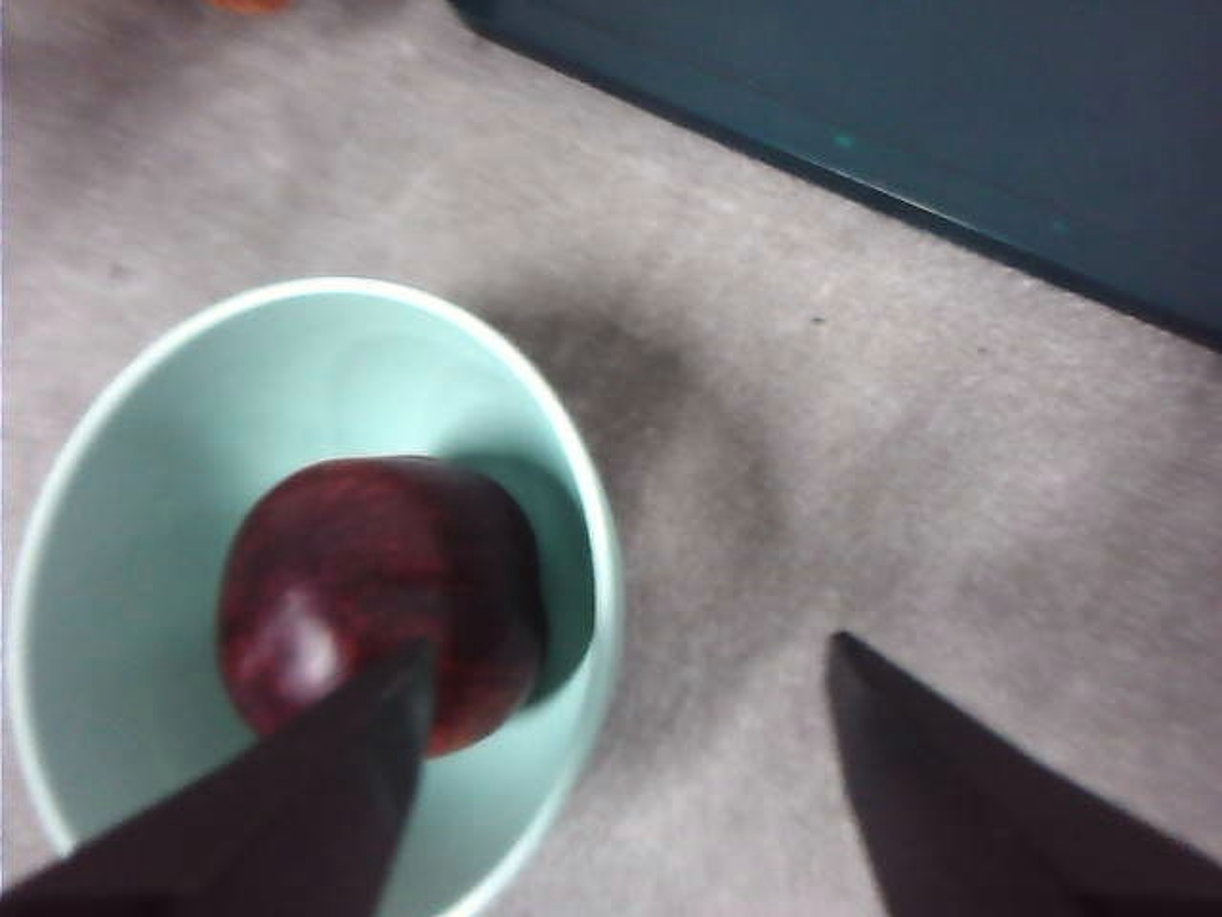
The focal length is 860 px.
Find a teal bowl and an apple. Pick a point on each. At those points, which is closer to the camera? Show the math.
Teal bowl: at (294, 373), depth ≈ 17.6 cm
Apple: at (363, 554), depth ≈ 14.9 cm
Compare the depths: 14.9 < 17.6
Answer: apple
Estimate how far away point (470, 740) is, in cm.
16.0
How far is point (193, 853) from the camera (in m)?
0.072
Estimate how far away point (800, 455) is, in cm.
18.7
